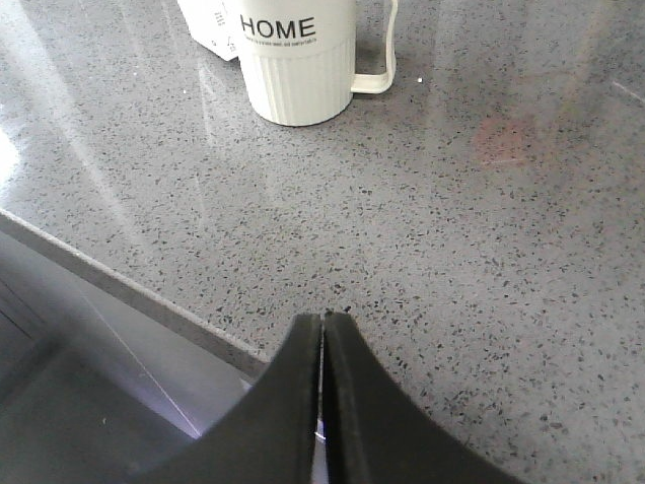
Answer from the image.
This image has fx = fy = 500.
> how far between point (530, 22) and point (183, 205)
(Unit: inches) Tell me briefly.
Just about 12.4 inches.
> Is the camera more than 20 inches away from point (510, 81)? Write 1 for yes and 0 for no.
0
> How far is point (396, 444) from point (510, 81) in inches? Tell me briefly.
It comes to 13.9 inches.
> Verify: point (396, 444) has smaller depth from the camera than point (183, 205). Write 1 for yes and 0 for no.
1
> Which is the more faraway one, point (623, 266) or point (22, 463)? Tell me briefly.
It's point (22, 463).
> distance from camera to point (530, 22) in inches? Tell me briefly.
Looks like 16.0 inches.
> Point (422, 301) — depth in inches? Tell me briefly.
Roughly 10.1 inches from the viewpoint.
